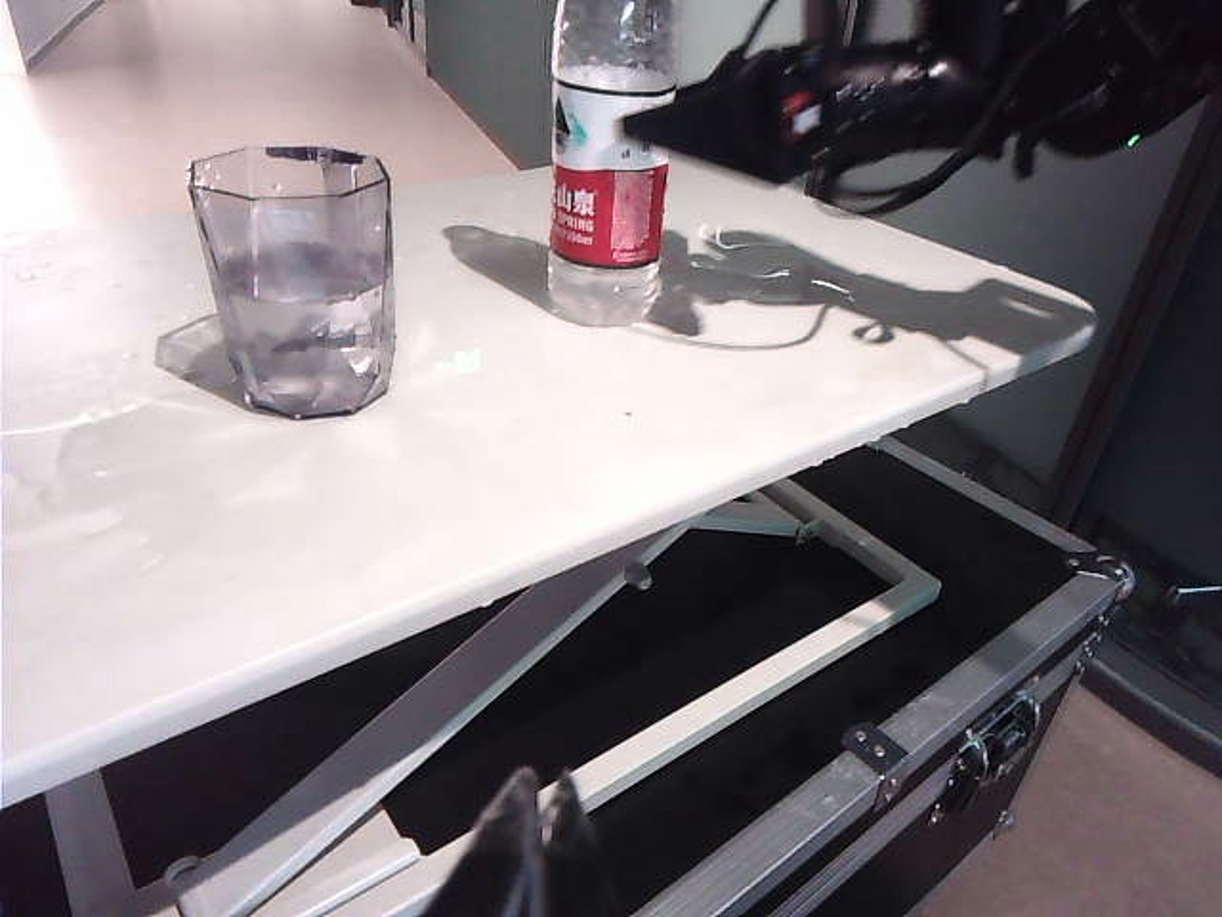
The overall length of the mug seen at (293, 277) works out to 12.2 centimeters.
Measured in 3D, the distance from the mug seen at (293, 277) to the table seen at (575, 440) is 13.9 centimeters.
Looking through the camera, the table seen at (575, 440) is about 40.3 centimeters away.
